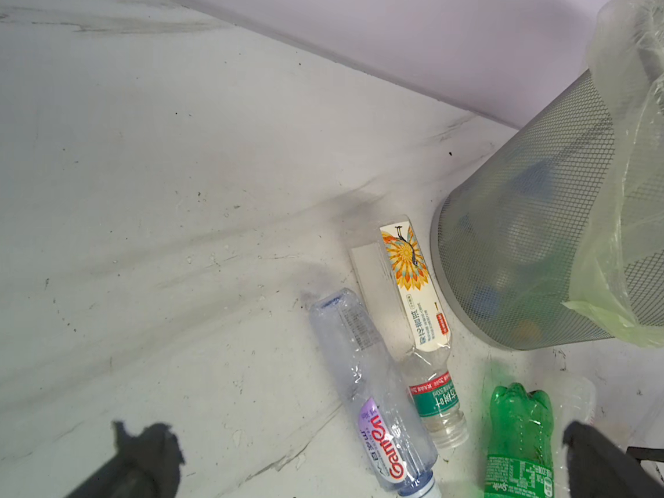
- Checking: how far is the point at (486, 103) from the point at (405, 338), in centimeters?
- Approx. 42.5 centimeters.
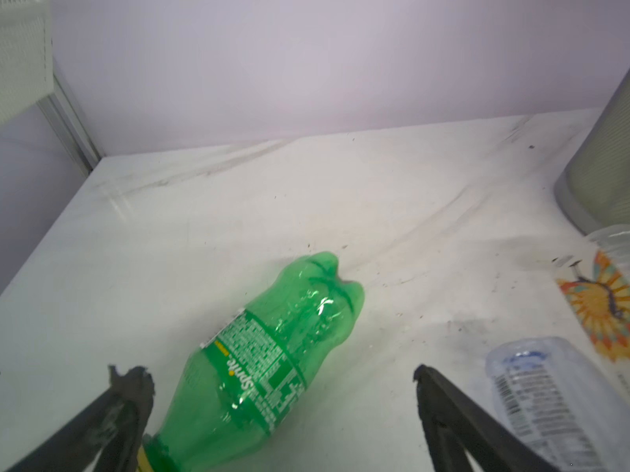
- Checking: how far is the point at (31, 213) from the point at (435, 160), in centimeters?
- Approx. 49.8 centimeters.
